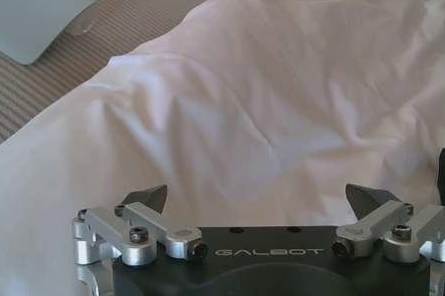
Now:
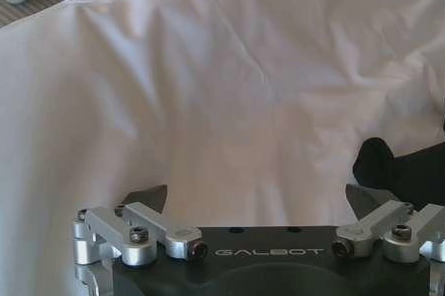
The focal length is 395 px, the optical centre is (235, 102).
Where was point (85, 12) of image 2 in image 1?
[111, 108]
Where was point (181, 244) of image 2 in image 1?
moved
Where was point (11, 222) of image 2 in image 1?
out of view
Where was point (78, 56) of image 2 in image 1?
[109, 157]
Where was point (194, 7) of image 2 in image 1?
[207, 91]
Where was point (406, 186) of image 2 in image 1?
hidden
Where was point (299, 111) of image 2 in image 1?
[304, 178]
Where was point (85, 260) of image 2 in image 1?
moved
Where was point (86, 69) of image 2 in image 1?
[117, 170]
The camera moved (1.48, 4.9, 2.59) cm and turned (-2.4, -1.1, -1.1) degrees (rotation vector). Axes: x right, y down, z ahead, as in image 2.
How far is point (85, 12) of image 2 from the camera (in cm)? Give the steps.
Same point in image 1: (111, 108)
Lens distortion: small
Corrected for the turn = (111, 108) rotated by (2.4, 1.1, 1.1) degrees = (119, 89)
Disparity in y = 89 - 12 = 77 px
Pixels from centre = 89 - 102 = -13 px
Depth = (focal length * move down - pixels from centre * move ahead) / disparity = (395 * 4.9 - (-13) * 2.59) / 77 = (1935.5 - (-33.67)) / 77 = 1969.17 / 77 = 25.6 cm
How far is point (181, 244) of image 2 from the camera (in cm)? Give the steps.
Same point in image 1: it moved, so can't triangulate
Estimated depth: about 12.8 cm
